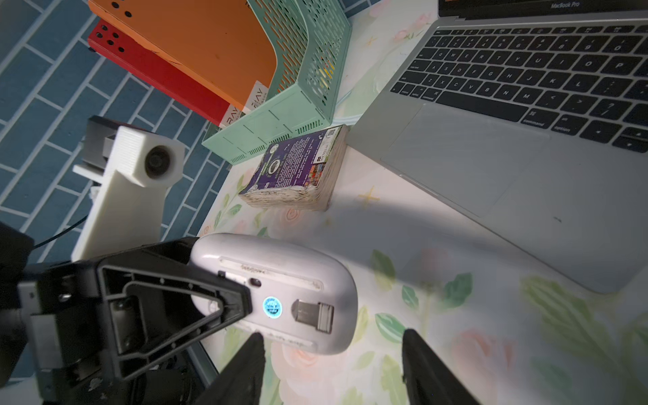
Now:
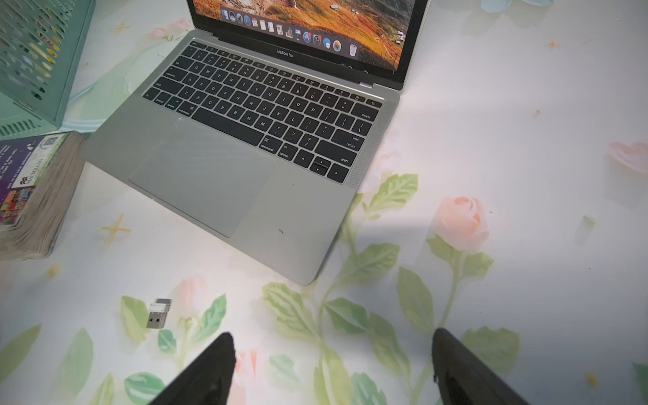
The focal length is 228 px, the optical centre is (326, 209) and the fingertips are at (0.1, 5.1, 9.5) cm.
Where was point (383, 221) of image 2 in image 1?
out of view
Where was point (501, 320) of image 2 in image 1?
out of view
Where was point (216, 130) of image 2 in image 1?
[464, 111]
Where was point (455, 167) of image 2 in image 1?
out of view
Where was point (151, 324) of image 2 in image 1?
[396, 279]
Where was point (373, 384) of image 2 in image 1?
out of view
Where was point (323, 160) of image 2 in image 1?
[642, 131]
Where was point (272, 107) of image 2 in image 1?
[542, 75]
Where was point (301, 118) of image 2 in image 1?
[595, 80]
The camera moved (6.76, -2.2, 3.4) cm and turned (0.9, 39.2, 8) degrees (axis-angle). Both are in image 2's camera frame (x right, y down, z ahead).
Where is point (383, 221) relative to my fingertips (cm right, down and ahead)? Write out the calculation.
Match in image 1: out of view, so can't triangulate
Depth: about 20.9 cm
Right of the camera = (x - centre x) * depth / focal length = (383 - 326) * 20.9 / 228 = 5.2 cm
Down from the camera = (y - centre y) * depth / focal length = (221 - 209) * 20.9 / 228 = 1.1 cm
From the fingertips = (right, down, depth) - fingertips = (5.2, 1.1, 20.9) - (0.1, 5.1, 9.5) = (5.1, -4.0, 11.4) cm
Between the fingers? no
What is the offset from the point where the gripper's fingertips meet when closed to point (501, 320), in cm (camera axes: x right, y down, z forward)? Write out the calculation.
Match in image 1: out of view, so can't triangulate
Depth: about 17.3 cm
Right of the camera: about 13.3 cm
Down from the camera: about 7.9 cm
From the fingertips = (right, down, depth) - fingertips = (13.3, 7.9, 17.3) - (0.1, 5.1, 9.5) = (13.2, 2.8, 7.8) cm
Between the fingers? no
